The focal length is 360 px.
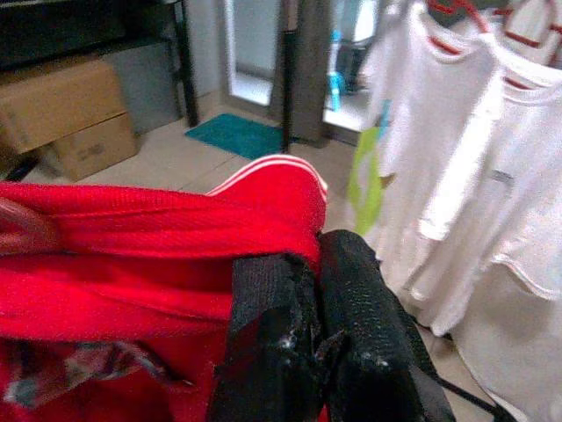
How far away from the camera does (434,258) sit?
683 millimetres

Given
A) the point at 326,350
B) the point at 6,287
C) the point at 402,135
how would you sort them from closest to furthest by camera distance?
the point at 326,350 < the point at 6,287 < the point at 402,135

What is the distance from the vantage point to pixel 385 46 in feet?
2.297

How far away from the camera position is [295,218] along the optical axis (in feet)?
0.287

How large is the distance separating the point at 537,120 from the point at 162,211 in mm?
584

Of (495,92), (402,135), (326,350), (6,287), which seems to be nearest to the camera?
(326,350)

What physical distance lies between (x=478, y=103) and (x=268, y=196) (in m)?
0.476

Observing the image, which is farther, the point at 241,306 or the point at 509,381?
the point at 509,381

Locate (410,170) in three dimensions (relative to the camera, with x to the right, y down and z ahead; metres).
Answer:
(0.246, -0.073, 0.665)

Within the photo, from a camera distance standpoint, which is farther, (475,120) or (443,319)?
(443,319)

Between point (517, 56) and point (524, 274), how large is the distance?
0.324 m

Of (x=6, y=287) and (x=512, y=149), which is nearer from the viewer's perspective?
(x=6, y=287)

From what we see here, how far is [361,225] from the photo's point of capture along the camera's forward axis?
2.651 ft

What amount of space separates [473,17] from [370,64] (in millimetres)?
265

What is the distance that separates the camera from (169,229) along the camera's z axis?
0.075 meters

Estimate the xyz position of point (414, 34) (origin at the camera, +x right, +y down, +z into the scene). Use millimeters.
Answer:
(228, -299, 598)

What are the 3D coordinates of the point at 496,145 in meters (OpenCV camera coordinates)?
(0.330, -0.098, 0.535)

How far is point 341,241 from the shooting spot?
0.080 m

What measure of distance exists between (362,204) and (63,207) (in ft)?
2.467

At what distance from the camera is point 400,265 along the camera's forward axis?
0.720 meters

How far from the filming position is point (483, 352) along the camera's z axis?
0.823m

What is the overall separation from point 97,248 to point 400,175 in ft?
2.209

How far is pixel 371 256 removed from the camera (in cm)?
7.9
